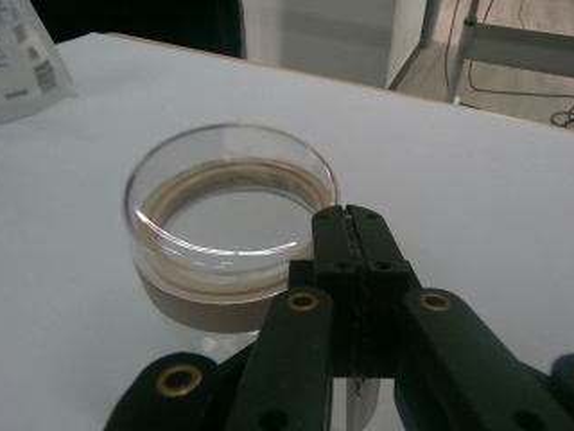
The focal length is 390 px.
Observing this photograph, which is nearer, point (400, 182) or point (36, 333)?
point (36, 333)

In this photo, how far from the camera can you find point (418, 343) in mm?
62

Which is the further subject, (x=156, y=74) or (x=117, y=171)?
(x=156, y=74)

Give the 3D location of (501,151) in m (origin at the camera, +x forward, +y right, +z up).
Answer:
(0.347, 0.198, 0.059)

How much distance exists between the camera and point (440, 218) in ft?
0.929

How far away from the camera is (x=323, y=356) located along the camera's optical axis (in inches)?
2.27

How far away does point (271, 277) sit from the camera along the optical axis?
12.0 cm

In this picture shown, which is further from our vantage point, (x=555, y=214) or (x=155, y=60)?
(x=155, y=60)

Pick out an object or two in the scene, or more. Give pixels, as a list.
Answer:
- jar [219,225]

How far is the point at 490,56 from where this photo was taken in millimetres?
1455

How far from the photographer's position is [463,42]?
1.463 metres

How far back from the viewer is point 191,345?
21.5 cm

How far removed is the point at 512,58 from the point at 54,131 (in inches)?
62.38

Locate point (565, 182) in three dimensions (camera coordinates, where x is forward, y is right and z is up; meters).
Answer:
(0.311, 0.235, 0.028)

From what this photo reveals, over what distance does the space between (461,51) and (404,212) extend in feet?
4.897

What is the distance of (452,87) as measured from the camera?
1624mm

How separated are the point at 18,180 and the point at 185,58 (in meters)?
0.278

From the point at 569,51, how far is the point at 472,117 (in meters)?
1.330
